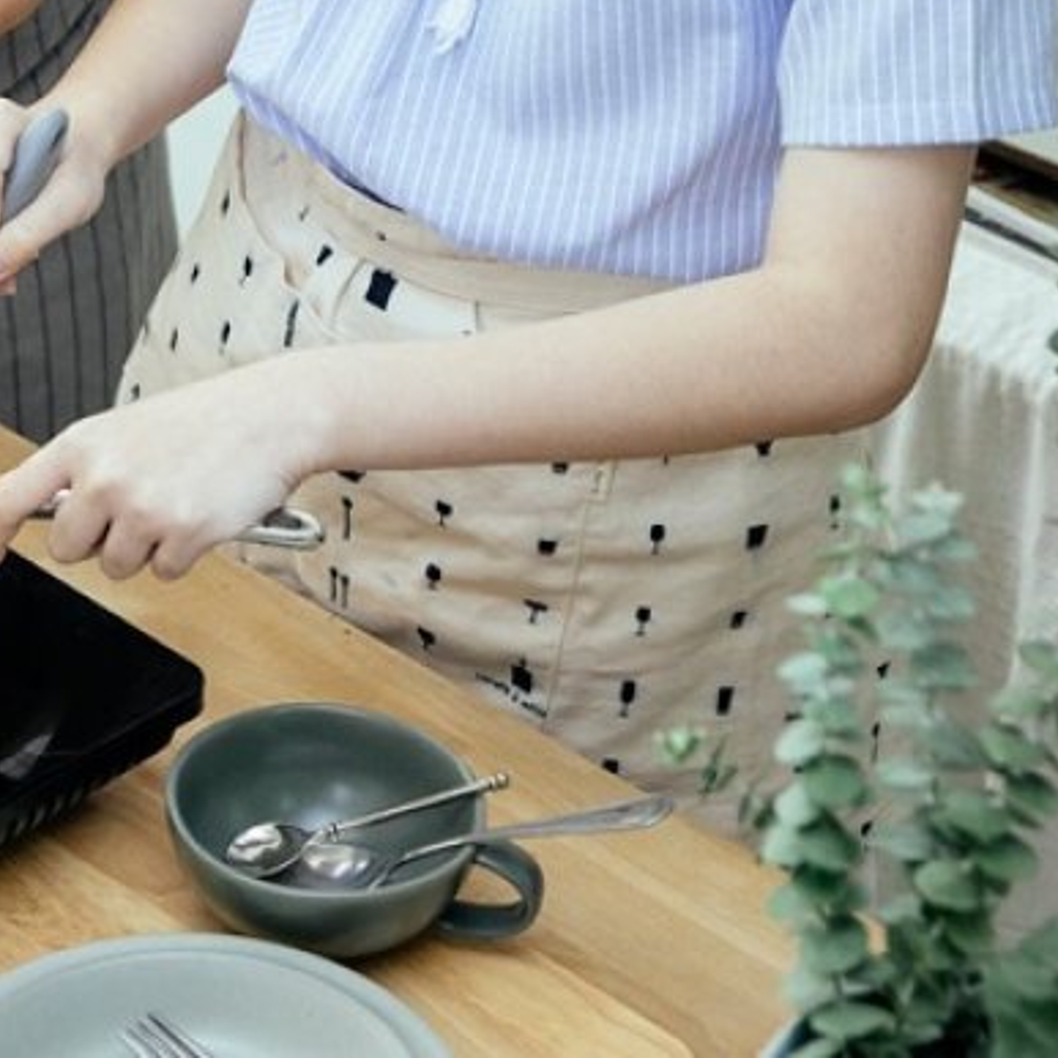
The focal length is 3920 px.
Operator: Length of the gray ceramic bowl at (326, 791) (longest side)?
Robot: approx. 16 cm
